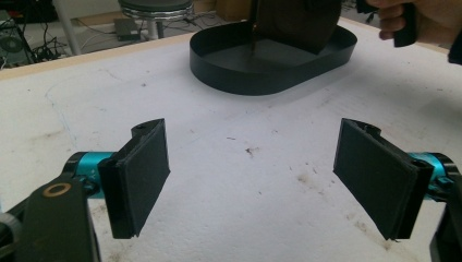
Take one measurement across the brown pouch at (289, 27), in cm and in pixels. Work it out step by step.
Real size ~ 10.8 cm
Endpoints: (254, 27), (335, 27)
Size in the image = 335 - 254 = 81 px
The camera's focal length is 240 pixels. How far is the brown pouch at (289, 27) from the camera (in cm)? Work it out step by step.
Distance from the camera = focal length * real size / size in the image = 240 * 10.8 / 81 = 32.0 cm
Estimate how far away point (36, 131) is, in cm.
21.1
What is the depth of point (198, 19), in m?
2.555
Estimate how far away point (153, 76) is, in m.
0.299
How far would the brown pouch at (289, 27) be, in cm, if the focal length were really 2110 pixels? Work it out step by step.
Distance from the camera = focal length * real size / size in the image = 2110 * 10.8 / 81 = 281.3 cm
